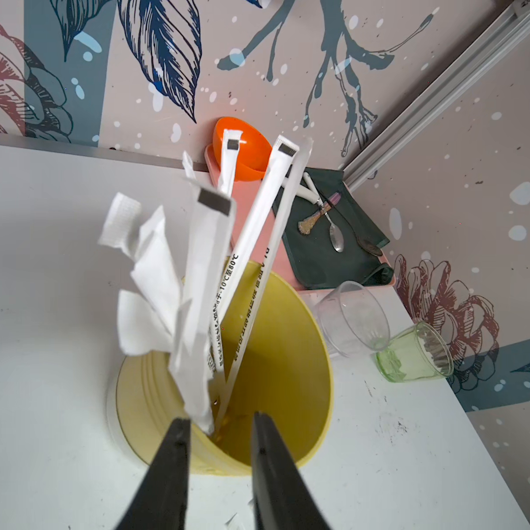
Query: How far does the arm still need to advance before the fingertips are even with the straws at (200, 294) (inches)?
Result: 0.8 in
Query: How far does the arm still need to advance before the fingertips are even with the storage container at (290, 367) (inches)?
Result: 3.8 in
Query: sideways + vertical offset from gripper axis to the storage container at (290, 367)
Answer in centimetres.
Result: right by 4.9 cm / down by 7.6 cm
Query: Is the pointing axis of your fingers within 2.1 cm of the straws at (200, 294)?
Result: no
